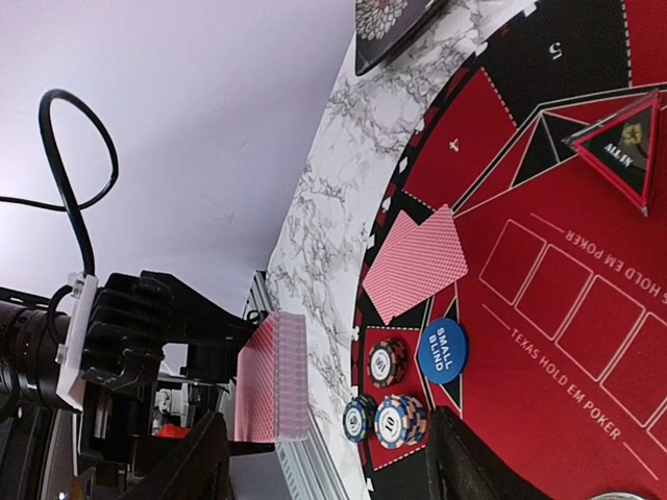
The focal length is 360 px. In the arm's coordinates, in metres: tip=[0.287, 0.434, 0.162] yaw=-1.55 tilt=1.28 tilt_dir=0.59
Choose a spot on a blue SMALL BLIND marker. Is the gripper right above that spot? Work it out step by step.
Blue SMALL BLIND marker: at (443, 344)
Going straight down, the gripper lands at: (561, 398)
Error right in the picture ≈ -0.084 m
Error up in the picture ≈ 0.053 m
Picture right, in the arm's axes = (cos(yaw), sin(yaw)) = (cos(-1.55), sin(-1.55)) = (0.021, -1.000)
Picture up, in the arm's axes = (-sin(yaw), cos(yaw)) = (1.000, 0.021)
Move = error right · picture right + error up · picture up = -0.084 · (0.021, -1.000) + 0.053 · (1.000, 0.021) = (0.051, 0.085) m
Goal = tip + move = (0.287, 0.434) + (0.051, 0.085) = (0.338, 0.519) m
Distance to move = √(0.051² + 0.085²) = 0.099 m
Lined up (within 0.02 m)? 0.099 ≥ 0.02, so no
